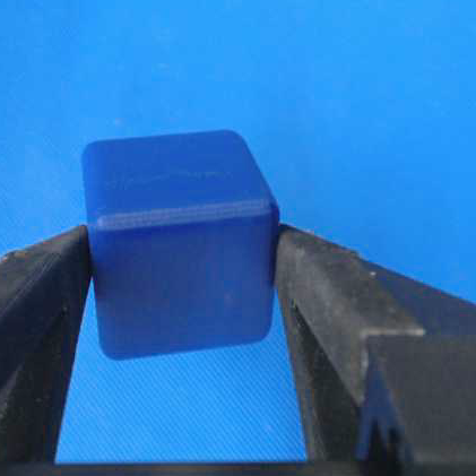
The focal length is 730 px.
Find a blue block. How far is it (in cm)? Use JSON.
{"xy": [178, 243], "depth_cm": 12.7}
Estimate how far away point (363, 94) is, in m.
0.25
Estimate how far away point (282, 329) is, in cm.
23.5
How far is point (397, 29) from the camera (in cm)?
25.7
